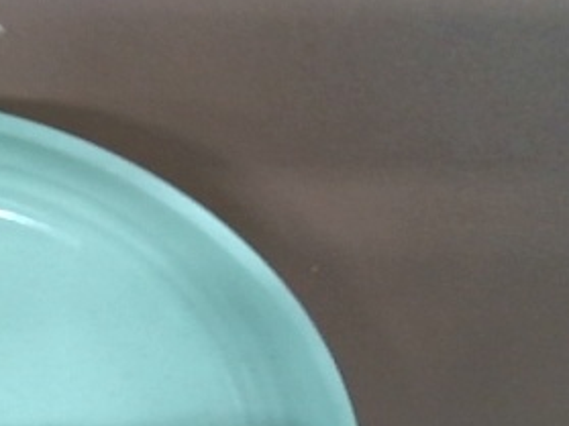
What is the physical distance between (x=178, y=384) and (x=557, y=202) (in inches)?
3.63

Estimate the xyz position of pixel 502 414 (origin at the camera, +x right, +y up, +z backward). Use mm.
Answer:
(53, -50, -199)

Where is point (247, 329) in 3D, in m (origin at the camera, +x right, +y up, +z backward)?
(-0.008, -0.024, -0.163)

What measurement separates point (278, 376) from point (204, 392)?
0.063 feet

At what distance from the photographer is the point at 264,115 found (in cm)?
16.3

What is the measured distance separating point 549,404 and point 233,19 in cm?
12.1

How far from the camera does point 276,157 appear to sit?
0.167m

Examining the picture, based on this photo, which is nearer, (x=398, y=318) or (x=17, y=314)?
(x=17, y=314)

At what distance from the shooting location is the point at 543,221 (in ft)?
0.605

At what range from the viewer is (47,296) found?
162 mm

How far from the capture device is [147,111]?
0.158m

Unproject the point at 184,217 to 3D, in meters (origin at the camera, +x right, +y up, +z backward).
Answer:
(-0.018, -0.001, -0.144)

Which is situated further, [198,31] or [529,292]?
[529,292]

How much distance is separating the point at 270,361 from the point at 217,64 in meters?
0.062

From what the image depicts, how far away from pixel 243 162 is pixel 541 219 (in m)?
0.068

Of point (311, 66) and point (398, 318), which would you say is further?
point (398, 318)

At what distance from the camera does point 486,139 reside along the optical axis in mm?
175

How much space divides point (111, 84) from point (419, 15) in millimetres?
62

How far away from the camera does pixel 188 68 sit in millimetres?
157

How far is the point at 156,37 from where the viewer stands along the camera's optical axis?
0.154 metres

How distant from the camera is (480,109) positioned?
173mm
